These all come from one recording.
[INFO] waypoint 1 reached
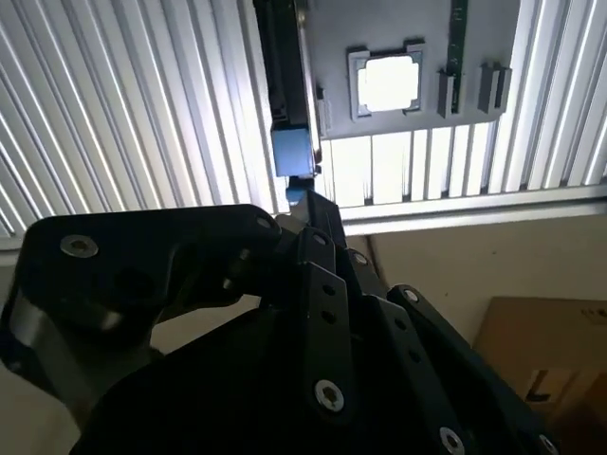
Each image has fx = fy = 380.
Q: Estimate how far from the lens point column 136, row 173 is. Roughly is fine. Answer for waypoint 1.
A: Roughly 0.38 m
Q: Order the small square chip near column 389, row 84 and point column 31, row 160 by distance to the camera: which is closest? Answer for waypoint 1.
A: The small square chip near column 389, row 84
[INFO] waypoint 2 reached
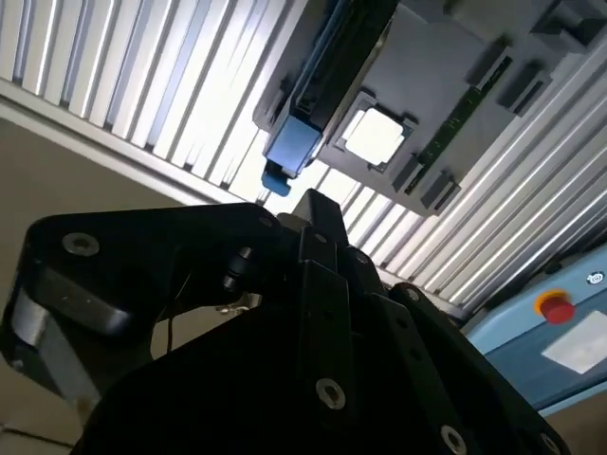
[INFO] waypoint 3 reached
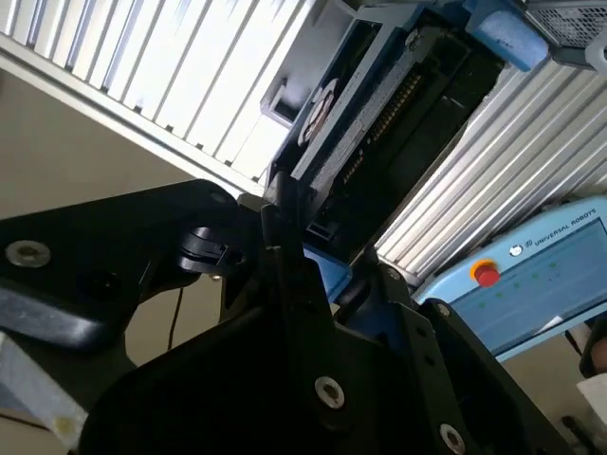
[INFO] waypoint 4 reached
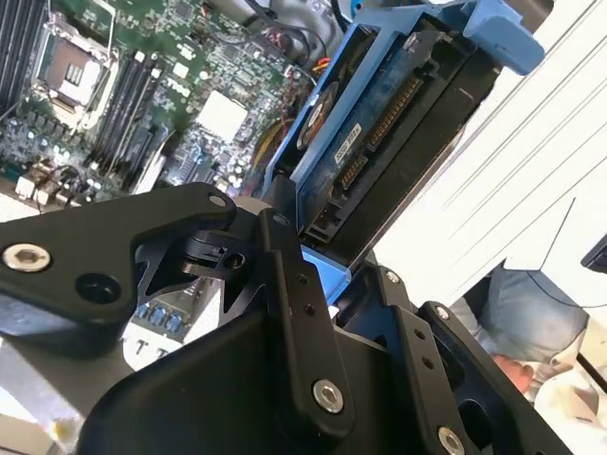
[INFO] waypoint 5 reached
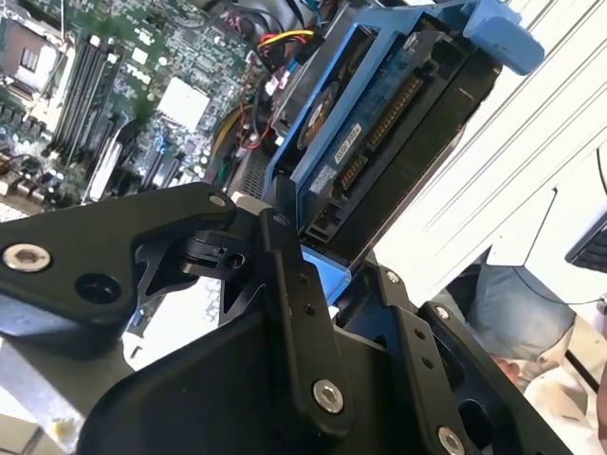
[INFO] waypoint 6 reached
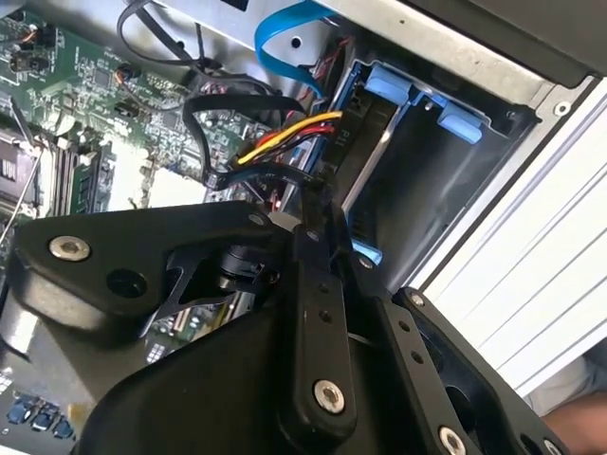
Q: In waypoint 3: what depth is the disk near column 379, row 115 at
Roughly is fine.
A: Roughly 0.12 m
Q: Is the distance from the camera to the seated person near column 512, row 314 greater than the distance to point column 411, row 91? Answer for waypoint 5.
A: Yes
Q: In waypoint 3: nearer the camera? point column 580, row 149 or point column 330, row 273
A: Point column 330, row 273
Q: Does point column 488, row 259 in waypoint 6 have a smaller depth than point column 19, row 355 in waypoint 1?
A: No
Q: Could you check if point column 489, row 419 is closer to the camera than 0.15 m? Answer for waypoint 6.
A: Yes
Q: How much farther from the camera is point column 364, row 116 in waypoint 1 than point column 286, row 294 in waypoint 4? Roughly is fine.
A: 0.25 m
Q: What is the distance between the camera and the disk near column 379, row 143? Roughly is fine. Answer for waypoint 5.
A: Roughly 0.11 m
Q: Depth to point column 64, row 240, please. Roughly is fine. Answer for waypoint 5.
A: Roughly 0.07 m
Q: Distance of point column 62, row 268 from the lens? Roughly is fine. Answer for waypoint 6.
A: Roughly 0.06 m
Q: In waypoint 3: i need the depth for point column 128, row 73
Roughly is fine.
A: Roughly 0.42 m
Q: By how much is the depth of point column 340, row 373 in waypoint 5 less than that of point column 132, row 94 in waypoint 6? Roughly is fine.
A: 0.23 m
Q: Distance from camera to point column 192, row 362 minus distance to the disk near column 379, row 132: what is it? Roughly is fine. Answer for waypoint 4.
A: Roughly -0.05 m
